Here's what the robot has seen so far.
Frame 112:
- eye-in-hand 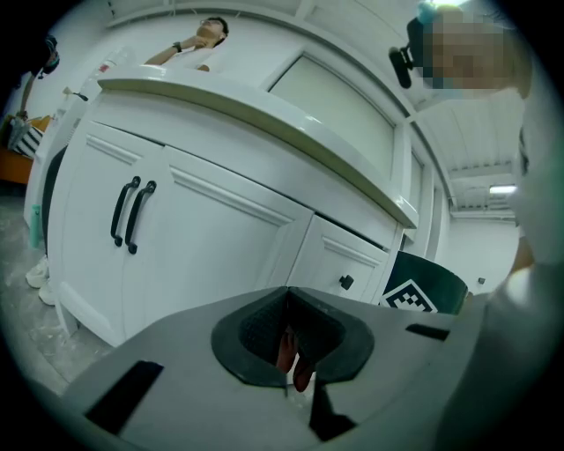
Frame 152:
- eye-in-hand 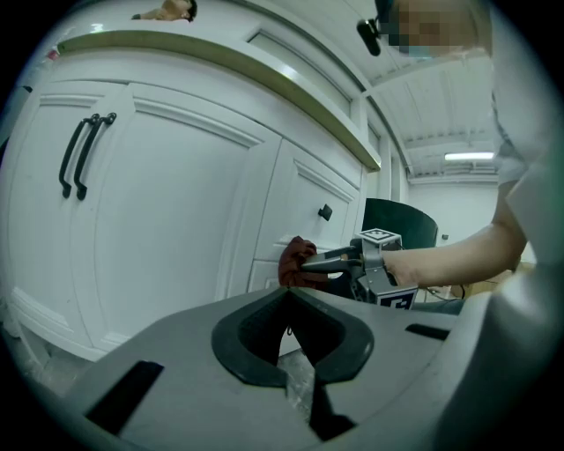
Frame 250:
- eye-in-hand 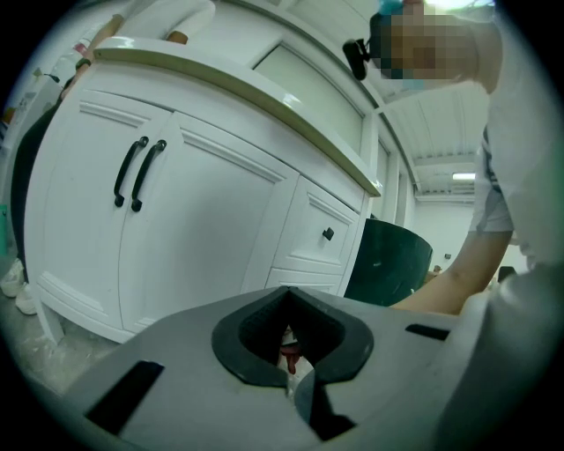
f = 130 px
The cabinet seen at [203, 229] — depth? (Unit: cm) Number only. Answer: 21.1
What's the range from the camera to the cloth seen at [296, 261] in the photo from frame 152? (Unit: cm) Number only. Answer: 21.9
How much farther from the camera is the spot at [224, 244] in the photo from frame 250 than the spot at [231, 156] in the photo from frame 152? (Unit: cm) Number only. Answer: 5.4
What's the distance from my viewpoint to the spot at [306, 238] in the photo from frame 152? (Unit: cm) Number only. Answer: 27.0
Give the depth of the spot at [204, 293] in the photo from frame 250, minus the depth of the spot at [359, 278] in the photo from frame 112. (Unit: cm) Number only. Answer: -7.8
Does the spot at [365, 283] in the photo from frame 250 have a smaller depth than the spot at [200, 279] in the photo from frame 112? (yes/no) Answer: No
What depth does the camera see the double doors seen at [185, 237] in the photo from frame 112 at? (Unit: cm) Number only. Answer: 17.9
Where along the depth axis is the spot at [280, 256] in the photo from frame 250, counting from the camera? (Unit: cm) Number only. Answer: 29.0
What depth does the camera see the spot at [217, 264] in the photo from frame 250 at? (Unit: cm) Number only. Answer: 22.7
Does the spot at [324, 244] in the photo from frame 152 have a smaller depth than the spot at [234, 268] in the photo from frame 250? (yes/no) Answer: No
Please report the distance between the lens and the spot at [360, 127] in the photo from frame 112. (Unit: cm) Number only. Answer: 108.4
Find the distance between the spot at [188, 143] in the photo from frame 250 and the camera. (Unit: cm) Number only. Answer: 17.8
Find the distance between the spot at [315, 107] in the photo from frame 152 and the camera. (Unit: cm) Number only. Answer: 22.1
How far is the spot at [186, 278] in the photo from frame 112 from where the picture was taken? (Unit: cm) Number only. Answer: 18.1
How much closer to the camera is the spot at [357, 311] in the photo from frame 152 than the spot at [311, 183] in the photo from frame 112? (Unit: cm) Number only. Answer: 17.1
